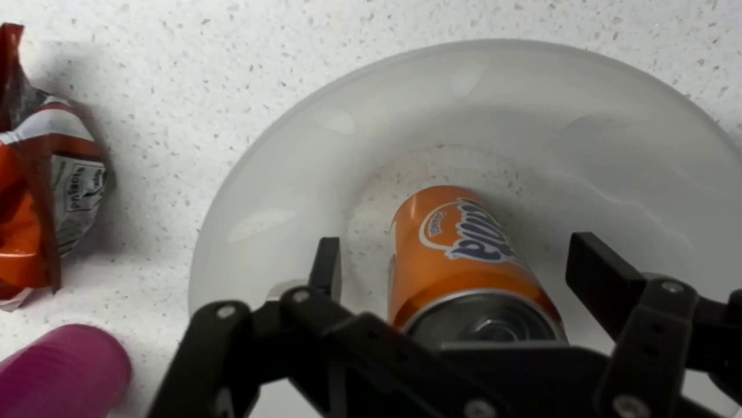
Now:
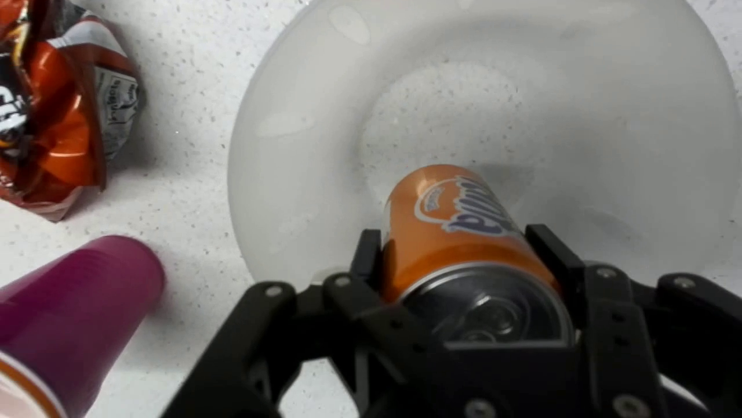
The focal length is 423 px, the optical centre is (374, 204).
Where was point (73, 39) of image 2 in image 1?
[27, 132]
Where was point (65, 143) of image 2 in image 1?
[15, 243]
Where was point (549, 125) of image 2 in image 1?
[553, 213]
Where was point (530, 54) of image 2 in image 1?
[530, 141]
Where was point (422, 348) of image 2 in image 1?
on the gripper
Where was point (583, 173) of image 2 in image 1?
hidden
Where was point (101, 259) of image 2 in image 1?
[56, 359]
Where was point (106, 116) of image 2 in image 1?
[64, 209]
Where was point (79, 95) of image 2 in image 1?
[29, 193]
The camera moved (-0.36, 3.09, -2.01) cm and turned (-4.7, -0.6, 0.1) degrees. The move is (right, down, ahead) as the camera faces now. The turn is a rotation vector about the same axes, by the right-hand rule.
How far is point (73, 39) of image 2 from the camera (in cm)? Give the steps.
In image 1: (27, 132)
Lens distortion: small
With the camera's turn undone = (27, 132) rotated by (4.7, 0.6, -0.1) degrees = (28, 97)
Shift in y = 97 - 39 = 58 px
Pixels from centre = 97 - 204 = -107 px
Depth = (focal length * move down - pixels from centre * move ahead) / shift = (423 * 3.09 - (-107) * (-2.01)) / 58 = (1307.07 - 215.07) / 58 = 1092 / 58 = 18.8 cm
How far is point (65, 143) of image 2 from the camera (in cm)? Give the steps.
In image 1: (15, 243)
Lens distortion: small
With the camera's turn undone = (15, 243) rotated by (4.7, 0.6, -0.1) degrees = (24, 209)
Shift in y = 209 - 143 = 66 px
Pixels from centre = 209 - 204 = 5 px
Depth = (focal length * move down - pixels from centre * move ahead) / shift = (423 * 3.09 - 5 * (-2.01)) / 66 = (1307.07 - (-10.05)) / 66 = 1317.12 / 66 = 20.0 cm
